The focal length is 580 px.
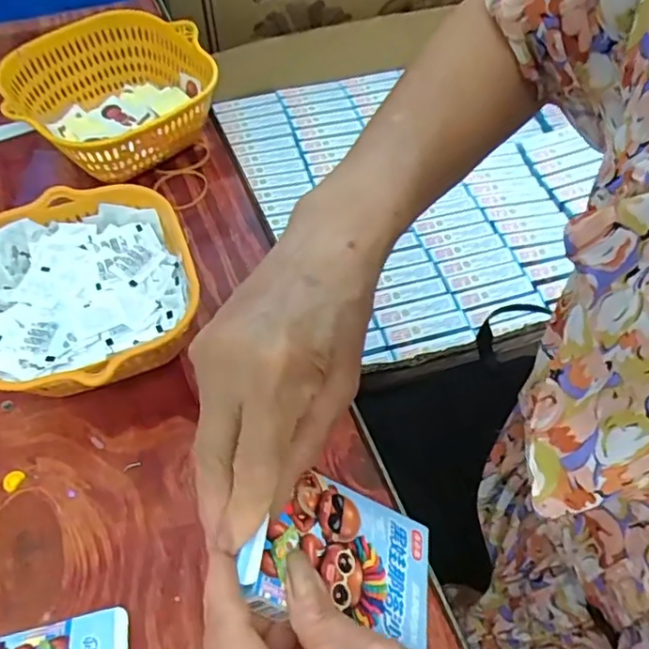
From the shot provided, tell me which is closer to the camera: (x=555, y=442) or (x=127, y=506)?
(x=555, y=442)

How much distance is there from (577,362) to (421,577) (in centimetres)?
12.7

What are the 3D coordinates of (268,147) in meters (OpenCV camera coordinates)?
(-0.072, -0.227, 0.756)

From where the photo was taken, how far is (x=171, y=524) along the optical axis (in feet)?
1.114

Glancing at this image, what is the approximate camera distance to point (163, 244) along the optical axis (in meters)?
0.410

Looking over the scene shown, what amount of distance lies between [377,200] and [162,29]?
13.05 inches

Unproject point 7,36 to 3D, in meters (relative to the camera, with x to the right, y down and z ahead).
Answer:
(-0.314, -0.285, 0.588)

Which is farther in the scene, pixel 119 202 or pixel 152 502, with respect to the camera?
pixel 119 202

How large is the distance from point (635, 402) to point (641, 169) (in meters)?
0.084

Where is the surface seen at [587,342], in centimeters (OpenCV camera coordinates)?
(10.8, 0.7, 23.7)

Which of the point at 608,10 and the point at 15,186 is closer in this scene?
the point at 608,10

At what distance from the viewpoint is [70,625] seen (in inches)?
12.18

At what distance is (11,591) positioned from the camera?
320 millimetres

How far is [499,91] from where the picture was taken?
12.79 inches

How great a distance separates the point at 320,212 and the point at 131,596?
23.1cm

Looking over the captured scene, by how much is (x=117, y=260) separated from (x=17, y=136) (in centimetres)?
20.7

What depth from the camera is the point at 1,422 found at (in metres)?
0.373

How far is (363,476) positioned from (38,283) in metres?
0.241

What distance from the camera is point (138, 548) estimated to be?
0.333 m

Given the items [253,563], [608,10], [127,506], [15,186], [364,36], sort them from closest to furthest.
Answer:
[253,563]
[608,10]
[127,506]
[15,186]
[364,36]

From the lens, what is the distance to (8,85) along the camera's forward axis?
0.442m

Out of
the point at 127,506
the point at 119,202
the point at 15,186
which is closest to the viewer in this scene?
the point at 127,506

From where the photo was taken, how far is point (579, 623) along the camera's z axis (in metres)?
0.322
